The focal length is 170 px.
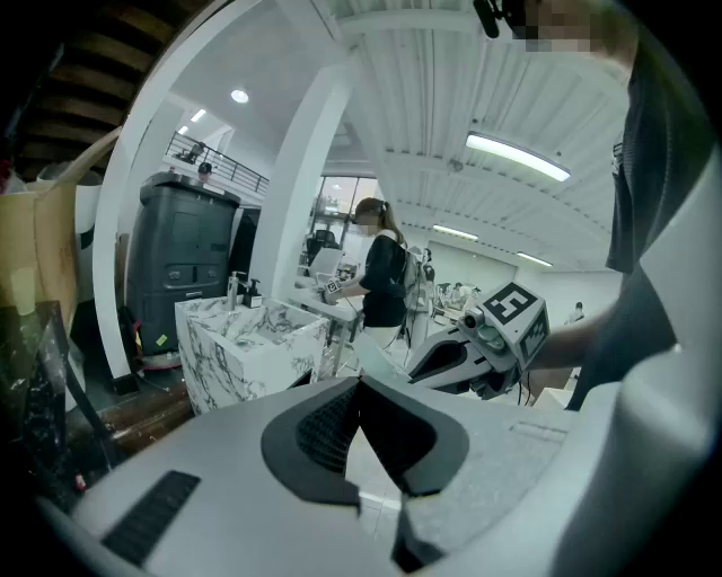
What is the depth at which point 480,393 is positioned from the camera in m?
0.178

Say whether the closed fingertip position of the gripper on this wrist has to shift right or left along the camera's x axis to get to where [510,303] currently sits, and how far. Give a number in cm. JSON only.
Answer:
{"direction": "right", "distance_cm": 17.7}

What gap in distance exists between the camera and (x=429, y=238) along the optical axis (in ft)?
17.014

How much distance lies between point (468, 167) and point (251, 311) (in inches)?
120.24

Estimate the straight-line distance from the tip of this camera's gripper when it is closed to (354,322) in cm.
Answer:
99.6

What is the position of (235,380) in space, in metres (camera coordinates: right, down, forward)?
(-0.324, 0.234, 0.351)

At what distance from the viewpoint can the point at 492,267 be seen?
4658 millimetres

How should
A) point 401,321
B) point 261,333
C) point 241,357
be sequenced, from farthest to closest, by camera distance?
point 401,321
point 261,333
point 241,357

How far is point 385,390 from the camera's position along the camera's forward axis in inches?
3.26

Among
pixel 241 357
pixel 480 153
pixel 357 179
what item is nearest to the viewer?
pixel 241 357

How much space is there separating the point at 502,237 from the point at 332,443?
5495 mm

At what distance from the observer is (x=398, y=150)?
2.119m

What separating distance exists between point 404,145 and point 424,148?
292 mm

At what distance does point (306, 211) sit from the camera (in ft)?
3.411

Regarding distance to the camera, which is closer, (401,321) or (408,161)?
(401,321)

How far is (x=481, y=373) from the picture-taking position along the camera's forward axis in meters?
0.158

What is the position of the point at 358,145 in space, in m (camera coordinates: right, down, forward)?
(-0.059, -3.307, 3.229)

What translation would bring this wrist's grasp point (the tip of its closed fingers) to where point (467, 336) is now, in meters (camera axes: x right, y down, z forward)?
(0.138, 0.010, 0.097)

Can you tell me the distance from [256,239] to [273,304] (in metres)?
0.487

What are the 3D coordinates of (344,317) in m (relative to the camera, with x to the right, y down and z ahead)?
(-0.099, 0.169, 1.033)

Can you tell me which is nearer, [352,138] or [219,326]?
[219,326]

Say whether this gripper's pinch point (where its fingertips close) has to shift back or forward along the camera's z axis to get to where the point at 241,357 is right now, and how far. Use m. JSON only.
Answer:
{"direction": "forward", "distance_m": 0.234}

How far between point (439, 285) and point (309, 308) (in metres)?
4.981

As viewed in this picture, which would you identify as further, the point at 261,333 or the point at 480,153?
the point at 480,153

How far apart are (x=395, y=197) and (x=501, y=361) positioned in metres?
4.153

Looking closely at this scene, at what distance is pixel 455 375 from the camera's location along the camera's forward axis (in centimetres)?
16.7

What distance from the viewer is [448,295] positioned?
4821 millimetres
